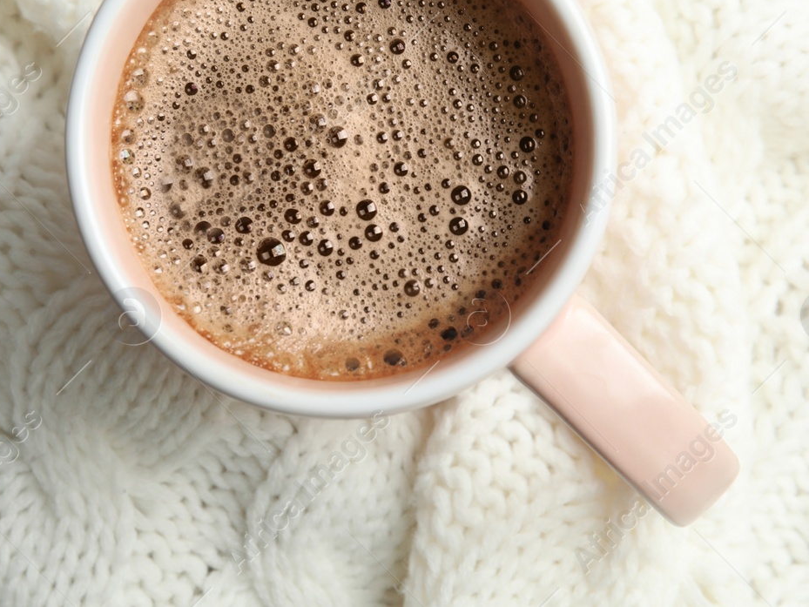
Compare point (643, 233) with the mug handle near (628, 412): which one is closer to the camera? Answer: the mug handle near (628, 412)
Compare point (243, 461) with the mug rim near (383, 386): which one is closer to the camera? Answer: the mug rim near (383, 386)
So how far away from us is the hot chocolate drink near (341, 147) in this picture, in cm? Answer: 20.7 centimeters
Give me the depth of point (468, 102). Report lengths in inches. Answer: 8.1 inches
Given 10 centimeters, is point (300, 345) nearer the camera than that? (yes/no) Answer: no
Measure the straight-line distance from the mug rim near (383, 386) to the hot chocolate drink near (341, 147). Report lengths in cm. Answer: 3.9 centimeters
